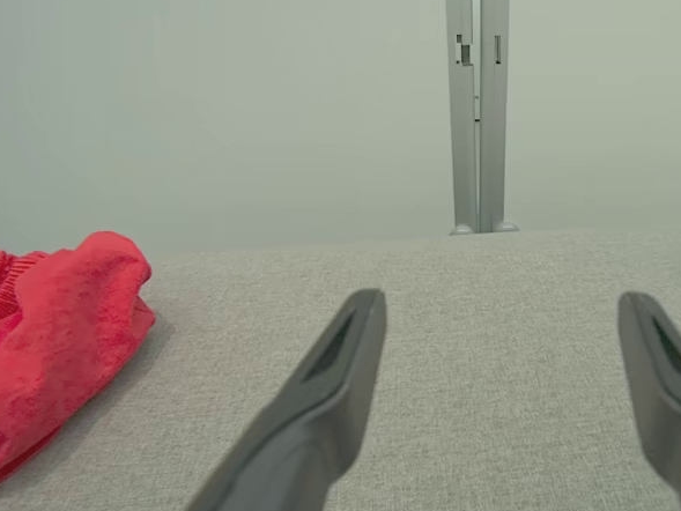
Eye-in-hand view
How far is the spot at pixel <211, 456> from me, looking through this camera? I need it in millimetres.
about 290 mm

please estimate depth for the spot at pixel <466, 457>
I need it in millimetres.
about 257 mm

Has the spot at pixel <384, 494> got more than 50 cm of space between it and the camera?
no

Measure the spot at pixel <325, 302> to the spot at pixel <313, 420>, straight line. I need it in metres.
about 0.325 m

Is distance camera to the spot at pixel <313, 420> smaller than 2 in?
no

